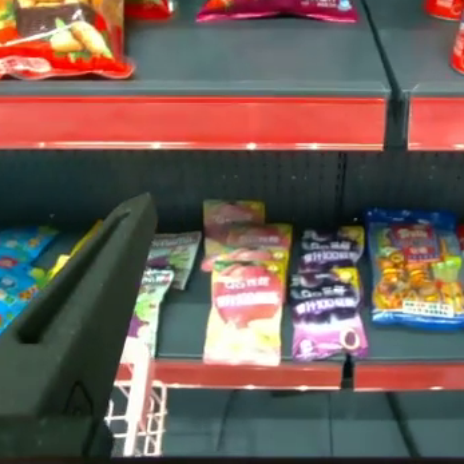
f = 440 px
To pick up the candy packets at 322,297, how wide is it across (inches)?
4.4

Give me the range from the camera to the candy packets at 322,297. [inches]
26.8

